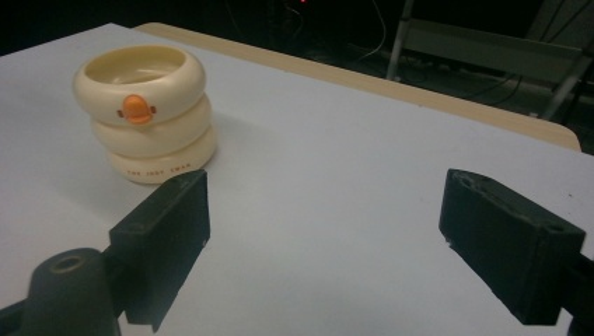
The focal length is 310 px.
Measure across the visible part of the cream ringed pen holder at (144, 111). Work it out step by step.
Real size ≈ 9.5 cm
Edge pixels: (93, 133), (203, 90)
Size in pixels = sqrt((203 - 93)^2 + (133 - 90)^2) = 118 px
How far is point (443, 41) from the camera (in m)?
1.45
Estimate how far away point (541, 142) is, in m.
0.34
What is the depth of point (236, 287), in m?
0.21
